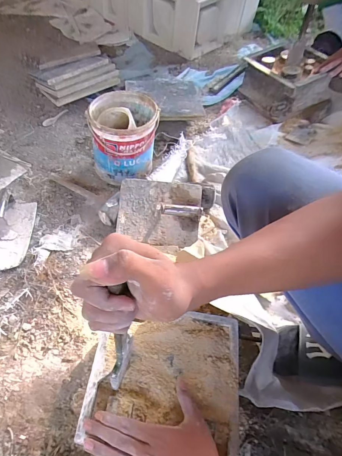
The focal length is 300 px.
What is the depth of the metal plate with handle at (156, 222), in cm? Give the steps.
Edge pixels: (117, 215), (201, 215)
True span ≈ 20.9 cm
Span in pixels = 201 − 117 = 84 px
Depth = focal length × true span / span in pixels = 300 × 20.9 / 84 = 74.6 cm
